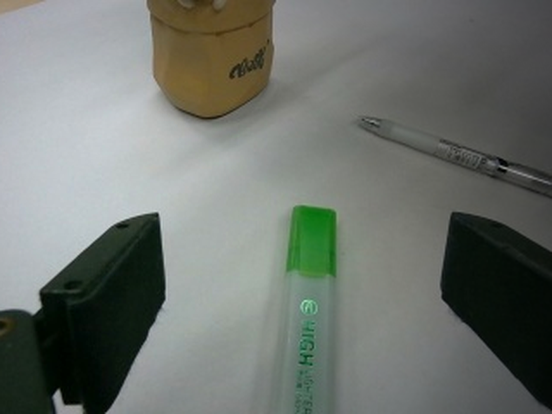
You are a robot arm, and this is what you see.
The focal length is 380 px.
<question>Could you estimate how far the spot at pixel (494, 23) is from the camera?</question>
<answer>36.0 cm</answer>
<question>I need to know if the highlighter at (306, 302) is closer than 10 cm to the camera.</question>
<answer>Nope</answer>
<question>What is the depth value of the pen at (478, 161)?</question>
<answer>23.4 cm</answer>
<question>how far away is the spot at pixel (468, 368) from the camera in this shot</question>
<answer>16.7 cm</answer>
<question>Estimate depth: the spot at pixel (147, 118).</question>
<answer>25.5 cm</answer>
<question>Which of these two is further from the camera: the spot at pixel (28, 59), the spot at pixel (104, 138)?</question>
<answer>The spot at pixel (28, 59)</answer>
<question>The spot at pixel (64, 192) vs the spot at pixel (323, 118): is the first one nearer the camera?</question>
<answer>Yep</answer>
